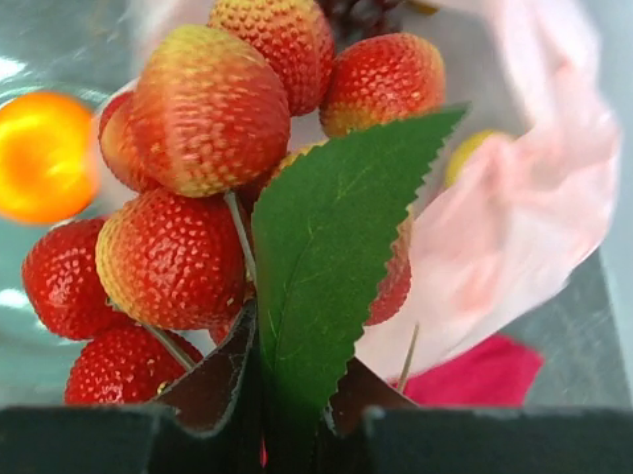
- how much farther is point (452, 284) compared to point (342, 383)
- 0.192 m
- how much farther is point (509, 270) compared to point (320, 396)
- 0.190 m
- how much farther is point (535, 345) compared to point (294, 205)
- 0.456 m
